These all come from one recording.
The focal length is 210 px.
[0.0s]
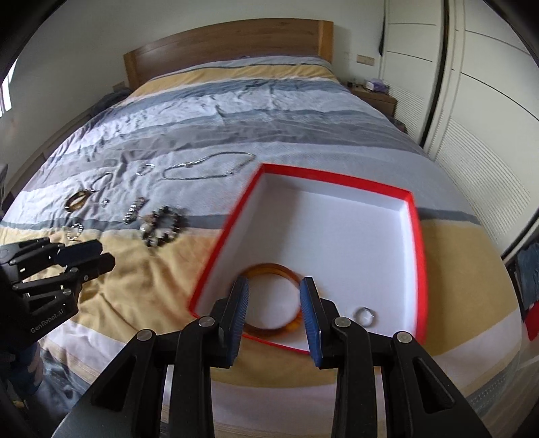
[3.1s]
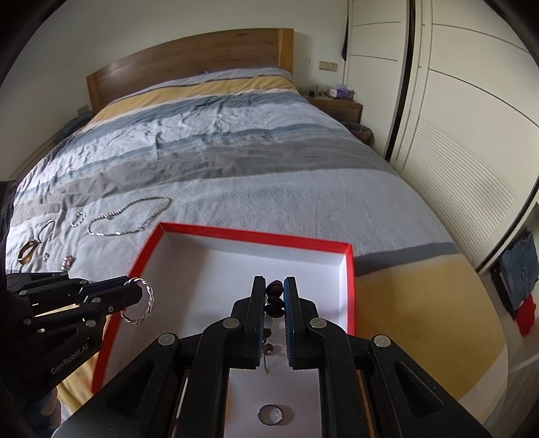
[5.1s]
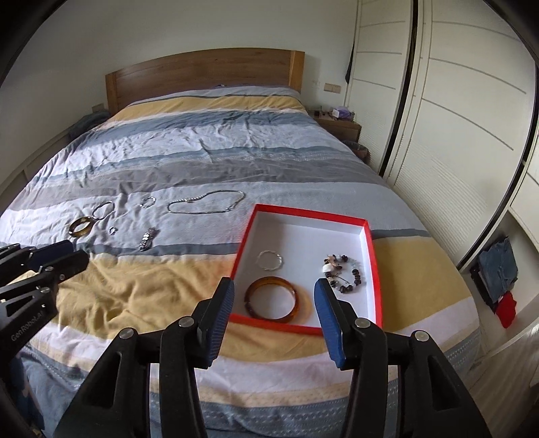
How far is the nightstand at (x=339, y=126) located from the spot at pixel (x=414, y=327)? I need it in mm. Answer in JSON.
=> {"answer_mm": 1692}
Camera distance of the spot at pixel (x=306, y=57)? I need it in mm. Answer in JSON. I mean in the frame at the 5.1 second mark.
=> {"answer_mm": 1392}
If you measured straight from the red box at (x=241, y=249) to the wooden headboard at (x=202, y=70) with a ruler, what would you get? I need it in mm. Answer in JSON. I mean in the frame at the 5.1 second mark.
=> {"answer_mm": 1797}
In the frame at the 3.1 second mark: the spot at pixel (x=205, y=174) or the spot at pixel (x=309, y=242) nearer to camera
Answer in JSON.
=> {"answer": "spot at pixel (x=309, y=242)"}
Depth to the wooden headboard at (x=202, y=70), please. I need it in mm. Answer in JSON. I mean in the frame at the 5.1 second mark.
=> {"answer_mm": 1309}
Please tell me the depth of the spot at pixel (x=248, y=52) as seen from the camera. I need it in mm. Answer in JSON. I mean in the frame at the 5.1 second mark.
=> {"answer_mm": 1276}
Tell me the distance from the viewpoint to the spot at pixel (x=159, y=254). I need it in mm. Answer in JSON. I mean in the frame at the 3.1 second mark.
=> {"answer_mm": 208}
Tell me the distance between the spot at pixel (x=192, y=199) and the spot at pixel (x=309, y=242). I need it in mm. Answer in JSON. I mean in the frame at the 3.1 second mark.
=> {"answer_mm": 191}
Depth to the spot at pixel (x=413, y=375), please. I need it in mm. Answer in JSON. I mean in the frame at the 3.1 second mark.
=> {"answer_mm": 41}
